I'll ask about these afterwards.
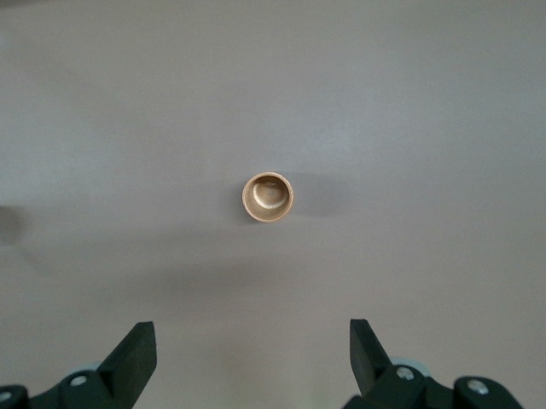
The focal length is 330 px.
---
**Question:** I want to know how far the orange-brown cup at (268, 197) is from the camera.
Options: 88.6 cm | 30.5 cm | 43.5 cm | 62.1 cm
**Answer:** 62.1 cm

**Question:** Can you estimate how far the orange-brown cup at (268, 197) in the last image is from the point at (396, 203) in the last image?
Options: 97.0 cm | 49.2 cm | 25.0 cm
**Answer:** 25.0 cm

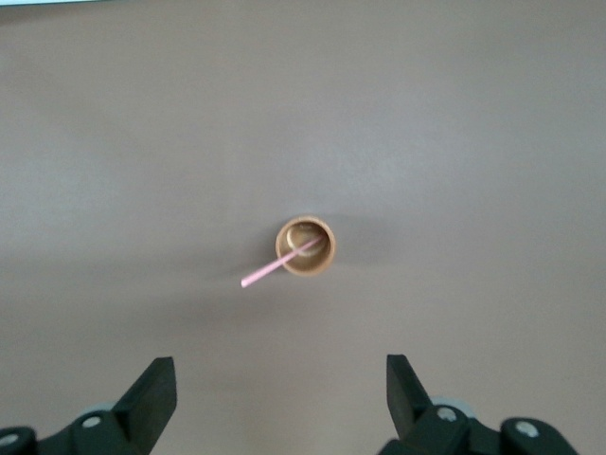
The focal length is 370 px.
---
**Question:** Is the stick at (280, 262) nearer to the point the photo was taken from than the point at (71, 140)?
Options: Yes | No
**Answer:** Yes

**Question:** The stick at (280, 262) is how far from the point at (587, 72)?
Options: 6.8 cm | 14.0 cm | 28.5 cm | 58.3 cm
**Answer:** 58.3 cm

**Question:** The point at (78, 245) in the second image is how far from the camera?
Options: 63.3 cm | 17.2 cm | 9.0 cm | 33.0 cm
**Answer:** 63.3 cm

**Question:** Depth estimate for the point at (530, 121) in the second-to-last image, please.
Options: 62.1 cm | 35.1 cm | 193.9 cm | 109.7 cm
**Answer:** 62.1 cm

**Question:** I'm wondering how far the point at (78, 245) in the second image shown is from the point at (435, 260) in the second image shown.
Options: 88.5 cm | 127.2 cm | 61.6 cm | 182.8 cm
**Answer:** 61.6 cm

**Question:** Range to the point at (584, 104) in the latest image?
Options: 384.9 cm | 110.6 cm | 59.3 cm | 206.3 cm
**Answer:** 59.3 cm

